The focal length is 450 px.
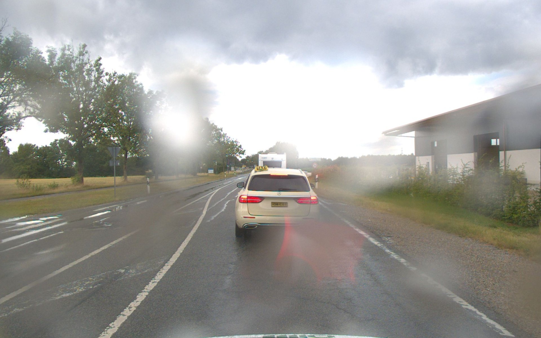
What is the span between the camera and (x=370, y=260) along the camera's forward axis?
7530 millimetres

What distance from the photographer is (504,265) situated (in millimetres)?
7767

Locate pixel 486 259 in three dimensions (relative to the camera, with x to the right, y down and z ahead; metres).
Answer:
(3.83, 1.60, 8.25)

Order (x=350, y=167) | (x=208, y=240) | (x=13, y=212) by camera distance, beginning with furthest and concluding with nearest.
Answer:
(x=350, y=167) → (x=13, y=212) → (x=208, y=240)

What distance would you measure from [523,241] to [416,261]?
12.6 feet

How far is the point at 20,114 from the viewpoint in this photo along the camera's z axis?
33470mm

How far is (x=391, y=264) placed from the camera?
7.26m

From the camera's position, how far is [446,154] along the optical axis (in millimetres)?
70729

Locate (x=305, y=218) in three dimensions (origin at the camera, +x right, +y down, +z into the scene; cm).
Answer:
(61, 99, 900)

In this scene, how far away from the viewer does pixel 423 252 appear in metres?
8.48

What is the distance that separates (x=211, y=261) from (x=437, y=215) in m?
10.2

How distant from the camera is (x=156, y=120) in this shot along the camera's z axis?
5514 cm

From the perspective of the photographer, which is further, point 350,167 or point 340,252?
point 350,167

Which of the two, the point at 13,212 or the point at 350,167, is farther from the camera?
the point at 350,167

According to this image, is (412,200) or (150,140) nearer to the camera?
(412,200)

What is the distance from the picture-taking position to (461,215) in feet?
53.4

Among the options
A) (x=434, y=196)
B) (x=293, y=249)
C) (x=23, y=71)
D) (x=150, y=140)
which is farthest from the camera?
(x=150, y=140)

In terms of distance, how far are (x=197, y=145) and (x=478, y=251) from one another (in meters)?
62.0

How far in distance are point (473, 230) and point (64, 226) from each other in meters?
11.0

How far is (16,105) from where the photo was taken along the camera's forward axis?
30.7 m

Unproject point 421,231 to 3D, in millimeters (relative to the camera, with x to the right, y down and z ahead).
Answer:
(3924, 1670, 12160)

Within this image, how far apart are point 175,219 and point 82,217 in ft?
13.6

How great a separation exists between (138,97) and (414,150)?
44.9 metres
